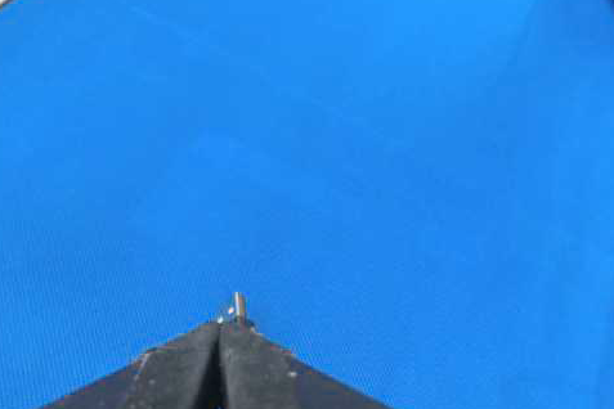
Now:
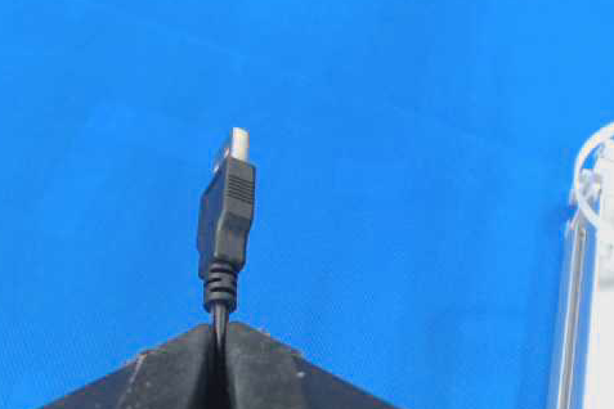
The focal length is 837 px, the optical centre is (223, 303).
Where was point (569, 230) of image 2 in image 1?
out of view
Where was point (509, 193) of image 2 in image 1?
[581, 282]
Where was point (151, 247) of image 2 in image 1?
[241, 264]
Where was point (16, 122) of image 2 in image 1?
[124, 132]
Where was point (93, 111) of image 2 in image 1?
[197, 137]
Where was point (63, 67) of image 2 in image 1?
[173, 95]
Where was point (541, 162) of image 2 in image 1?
[612, 261]
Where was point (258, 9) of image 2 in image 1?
[357, 83]
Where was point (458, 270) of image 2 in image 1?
[532, 341]
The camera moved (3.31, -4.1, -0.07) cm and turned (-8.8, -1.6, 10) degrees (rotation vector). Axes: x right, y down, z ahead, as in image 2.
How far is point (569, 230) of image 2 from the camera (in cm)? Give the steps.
Same point in image 1: out of view, so can't triangulate
Estimated depth ~ 30.8 cm
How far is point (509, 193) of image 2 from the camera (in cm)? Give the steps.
Same point in image 1: (581, 282)
Lens distortion: small
With the camera's turn undone = (581, 282) rotated by (8.8, 1.6, -10) degrees = (596, 85)
Disparity in y = 85 - 193 = -108 px
Pixels from centre = 85 - 303 = -218 px
Depth = (focal length * move down - pixels from centre * move ahead) / disparity = (837 * (-4.1) - (-218) * (-0.07)) / (-108) = (-3431.7 - 15.26) / (-108) = -3446.96 / (-108) = 31.9 cm
